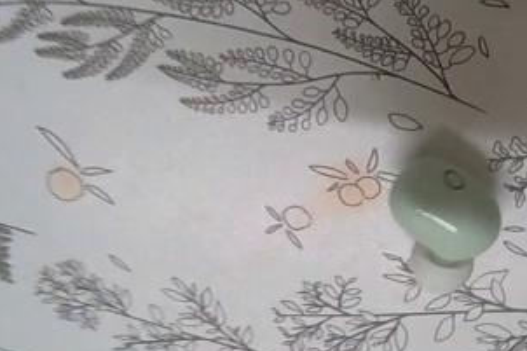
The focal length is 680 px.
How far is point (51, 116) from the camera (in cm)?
14.5
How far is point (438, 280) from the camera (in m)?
0.136
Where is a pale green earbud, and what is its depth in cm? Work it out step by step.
Location: (440, 203)
Endpoints: (408, 233), (496, 203)
Apparent span = sqrt((496 - 408)^2 + (233 - 203)^2) = 93 px
Physical span: about 1.7 cm
Distance from the camera = focal length * physical span / apparent span = 680 * 1.7 / 93 = 12.4 cm
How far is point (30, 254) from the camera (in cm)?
15.9
